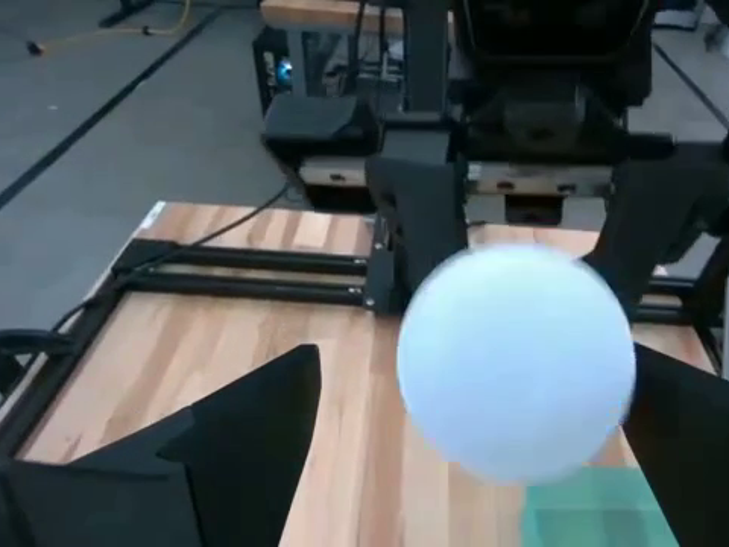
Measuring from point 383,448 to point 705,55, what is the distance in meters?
4.378

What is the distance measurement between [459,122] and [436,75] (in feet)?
1.139

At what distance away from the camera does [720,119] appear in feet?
8.694

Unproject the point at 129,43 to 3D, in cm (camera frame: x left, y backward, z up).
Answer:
(171.8, -381.8, 169.8)

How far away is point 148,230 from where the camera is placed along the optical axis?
73.7 centimetres

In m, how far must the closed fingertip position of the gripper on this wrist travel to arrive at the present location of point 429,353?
0.019

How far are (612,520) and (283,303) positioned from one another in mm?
433

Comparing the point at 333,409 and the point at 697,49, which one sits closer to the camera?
the point at 333,409

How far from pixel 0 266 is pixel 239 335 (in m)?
1.826

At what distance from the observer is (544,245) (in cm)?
71.0

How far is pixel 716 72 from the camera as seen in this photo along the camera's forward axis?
3223 millimetres

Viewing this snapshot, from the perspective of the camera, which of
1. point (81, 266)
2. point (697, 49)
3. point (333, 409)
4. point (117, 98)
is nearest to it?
point (333, 409)

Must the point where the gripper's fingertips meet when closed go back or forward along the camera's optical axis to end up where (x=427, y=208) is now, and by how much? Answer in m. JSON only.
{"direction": "forward", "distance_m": 0.039}

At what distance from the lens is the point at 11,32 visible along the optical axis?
390.8 cm

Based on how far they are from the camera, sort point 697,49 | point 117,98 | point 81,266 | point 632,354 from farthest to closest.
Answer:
point 697,49, point 117,98, point 81,266, point 632,354

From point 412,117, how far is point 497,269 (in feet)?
0.269

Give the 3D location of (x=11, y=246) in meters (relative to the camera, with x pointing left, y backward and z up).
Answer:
(1.367, -2.056, 0.102)

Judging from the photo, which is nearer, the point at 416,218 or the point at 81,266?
the point at 416,218

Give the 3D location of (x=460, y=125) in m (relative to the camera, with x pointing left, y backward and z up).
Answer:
(-0.031, -0.155, 0.047)

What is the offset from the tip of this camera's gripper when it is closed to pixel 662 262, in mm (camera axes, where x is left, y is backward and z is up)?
(-68, -31, 24)

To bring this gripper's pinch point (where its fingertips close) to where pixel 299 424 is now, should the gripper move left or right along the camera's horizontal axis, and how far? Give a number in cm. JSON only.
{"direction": "left", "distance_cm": 3.4}

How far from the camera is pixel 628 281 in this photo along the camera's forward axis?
0.133m

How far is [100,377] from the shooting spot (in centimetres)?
55.6

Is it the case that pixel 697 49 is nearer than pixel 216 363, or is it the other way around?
pixel 216 363

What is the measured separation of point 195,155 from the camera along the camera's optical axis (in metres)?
2.589

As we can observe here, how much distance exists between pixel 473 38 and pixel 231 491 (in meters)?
0.129

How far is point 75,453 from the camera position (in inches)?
19.30
